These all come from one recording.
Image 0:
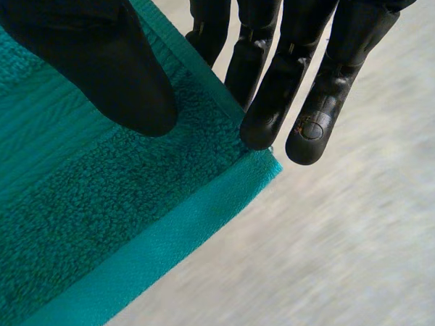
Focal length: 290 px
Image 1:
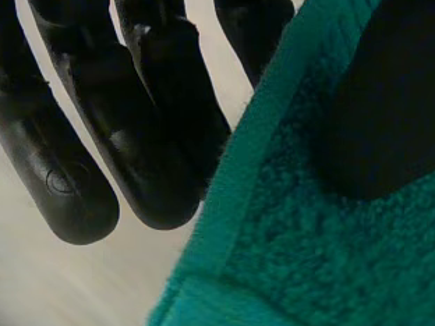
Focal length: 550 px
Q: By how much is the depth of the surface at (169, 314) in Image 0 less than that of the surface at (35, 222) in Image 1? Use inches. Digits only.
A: 3.6
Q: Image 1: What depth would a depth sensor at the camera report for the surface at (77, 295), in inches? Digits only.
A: 24.4
